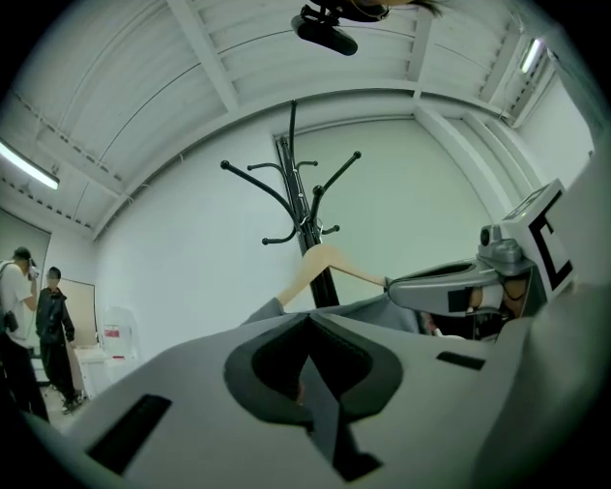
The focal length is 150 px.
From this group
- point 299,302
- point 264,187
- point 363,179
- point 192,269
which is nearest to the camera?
point 264,187

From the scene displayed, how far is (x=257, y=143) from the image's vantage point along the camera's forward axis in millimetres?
1015

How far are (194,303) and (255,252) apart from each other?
54.2 centimetres

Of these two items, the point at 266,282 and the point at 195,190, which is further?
the point at 195,190

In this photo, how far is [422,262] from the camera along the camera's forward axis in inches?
29.71

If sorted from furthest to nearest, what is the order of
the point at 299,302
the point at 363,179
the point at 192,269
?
the point at 363,179
the point at 192,269
the point at 299,302

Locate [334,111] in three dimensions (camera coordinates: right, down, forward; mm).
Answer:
(260, -1230, 1055)

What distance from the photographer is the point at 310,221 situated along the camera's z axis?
35.6 cm

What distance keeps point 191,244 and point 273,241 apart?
0.839 m

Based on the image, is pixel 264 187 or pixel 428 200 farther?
pixel 428 200

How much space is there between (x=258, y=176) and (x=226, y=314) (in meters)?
0.893

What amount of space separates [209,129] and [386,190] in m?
1.625

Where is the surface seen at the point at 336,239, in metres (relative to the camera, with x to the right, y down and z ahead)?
(0.191, -0.032, 0.872)

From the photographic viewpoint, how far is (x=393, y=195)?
893 mm

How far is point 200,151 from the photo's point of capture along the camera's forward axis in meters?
1.146

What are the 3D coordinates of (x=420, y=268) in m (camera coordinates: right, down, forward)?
(0.696, 0.145, 0.747)

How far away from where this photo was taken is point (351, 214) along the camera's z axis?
35.46 inches

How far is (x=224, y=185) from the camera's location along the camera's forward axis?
95.6 cm

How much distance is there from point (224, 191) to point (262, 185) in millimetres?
802

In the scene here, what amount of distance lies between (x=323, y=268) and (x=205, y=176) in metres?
1.307

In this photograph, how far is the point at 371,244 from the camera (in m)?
0.833

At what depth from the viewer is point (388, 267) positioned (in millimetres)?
783
